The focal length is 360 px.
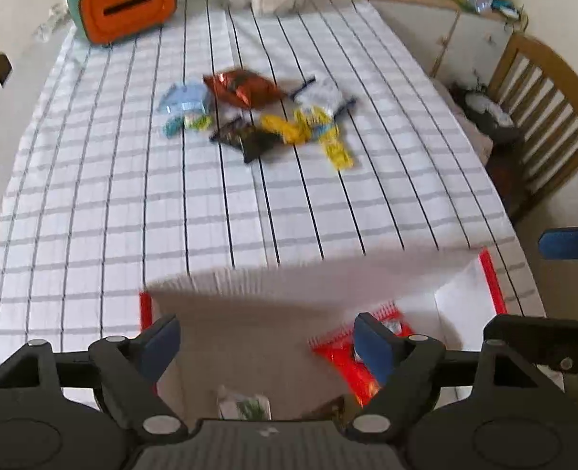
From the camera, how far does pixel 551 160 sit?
2.761 feet

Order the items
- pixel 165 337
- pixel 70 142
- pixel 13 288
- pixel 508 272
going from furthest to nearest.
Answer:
1. pixel 70 142
2. pixel 508 272
3. pixel 13 288
4. pixel 165 337

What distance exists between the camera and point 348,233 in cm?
39.9

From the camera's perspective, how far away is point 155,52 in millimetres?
544

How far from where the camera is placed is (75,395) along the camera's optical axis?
10.76 inches

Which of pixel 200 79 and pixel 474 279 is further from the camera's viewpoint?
pixel 200 79

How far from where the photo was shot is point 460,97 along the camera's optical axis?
989 mm

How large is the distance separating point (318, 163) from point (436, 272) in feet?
0.681

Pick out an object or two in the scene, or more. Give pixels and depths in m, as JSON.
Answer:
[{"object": "orange holder", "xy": [128, 5], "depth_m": 0.499}, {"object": "bench", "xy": [104, 203], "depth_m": 0.387}, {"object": "wooden chair", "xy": [548, 107], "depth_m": 0.832}, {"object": "red snack bag", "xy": [343, 358], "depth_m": 0.302}, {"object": "yellow packet", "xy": [336, 150], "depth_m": 0.443}, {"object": "white box", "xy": [319, 284], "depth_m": 0.286}]

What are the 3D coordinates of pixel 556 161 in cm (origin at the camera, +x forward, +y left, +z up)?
(82.6, -80.0, 21.5)

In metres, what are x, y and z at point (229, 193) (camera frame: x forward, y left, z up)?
(0.409, 0.069, 0.048)

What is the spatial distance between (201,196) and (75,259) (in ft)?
0.541

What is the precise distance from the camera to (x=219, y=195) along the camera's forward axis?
1.335ft

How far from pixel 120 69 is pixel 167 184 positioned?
284mm

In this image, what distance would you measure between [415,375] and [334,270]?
18.7cm

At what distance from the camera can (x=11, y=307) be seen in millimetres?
309

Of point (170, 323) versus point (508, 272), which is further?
point (508, 272)

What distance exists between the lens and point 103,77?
19.84 inches
